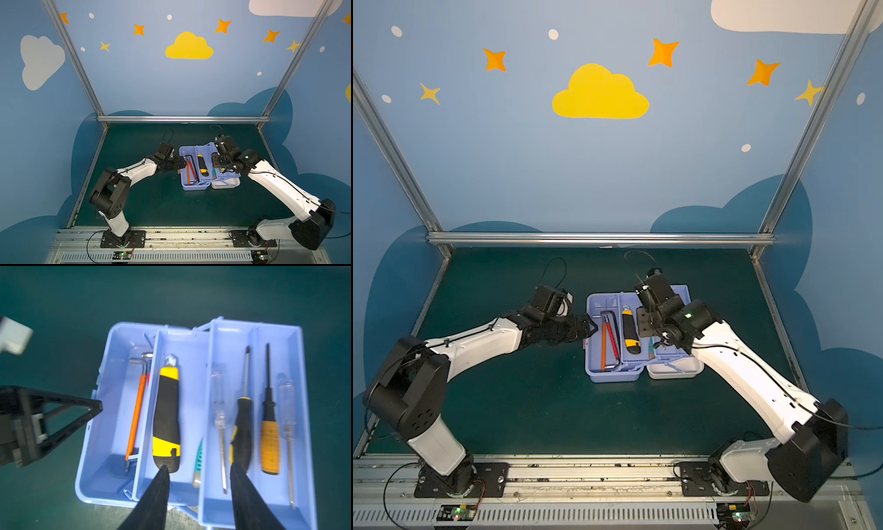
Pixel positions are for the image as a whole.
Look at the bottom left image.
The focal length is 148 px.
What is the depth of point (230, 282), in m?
0.375
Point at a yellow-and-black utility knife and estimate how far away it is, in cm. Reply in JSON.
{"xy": [167, 414], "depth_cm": 21.5}
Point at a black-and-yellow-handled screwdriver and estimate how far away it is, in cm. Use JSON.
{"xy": [243, 430], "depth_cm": 17.4}
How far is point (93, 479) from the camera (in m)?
0.239
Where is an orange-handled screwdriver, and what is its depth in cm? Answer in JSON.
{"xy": [269, 444], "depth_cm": 17.4}
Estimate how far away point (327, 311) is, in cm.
36.0
